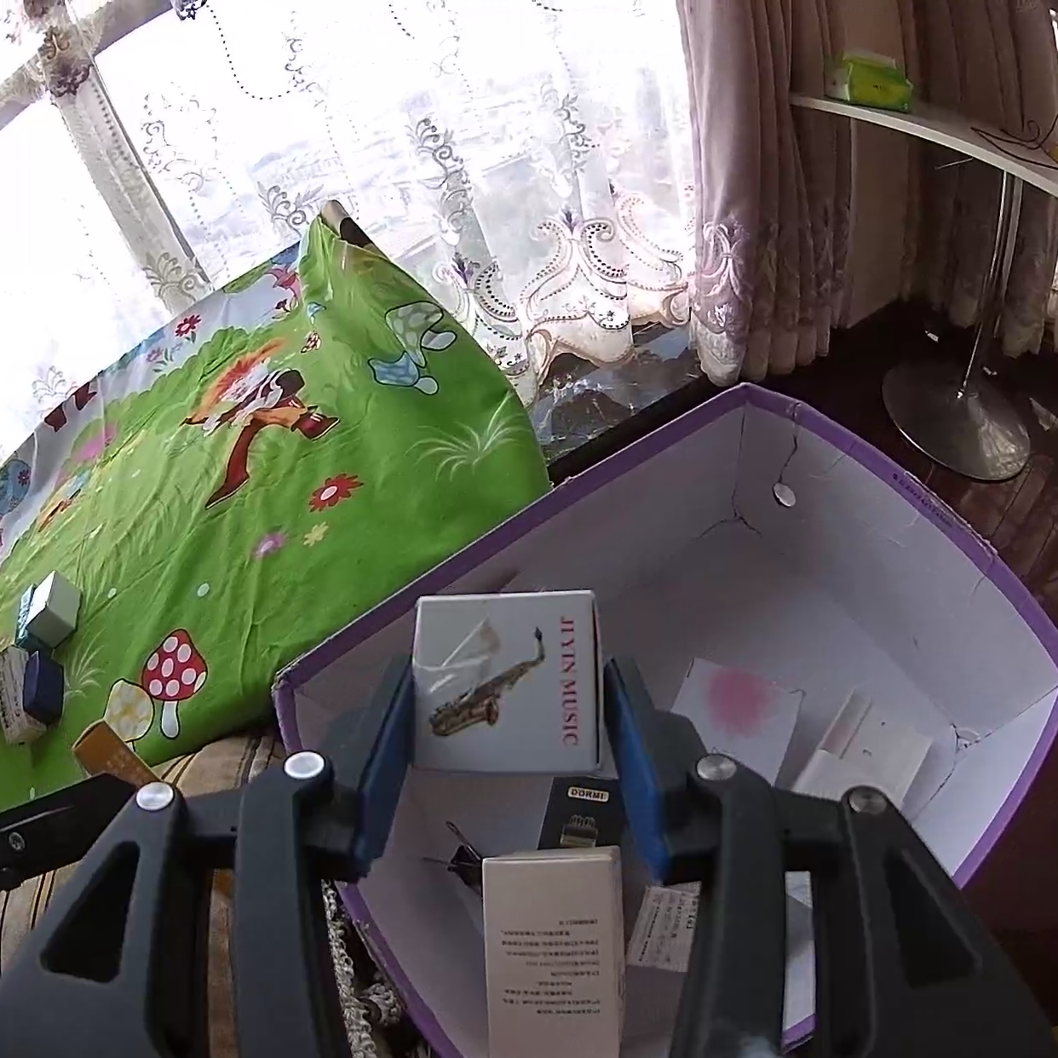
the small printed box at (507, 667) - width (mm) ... 39
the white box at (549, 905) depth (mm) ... 159
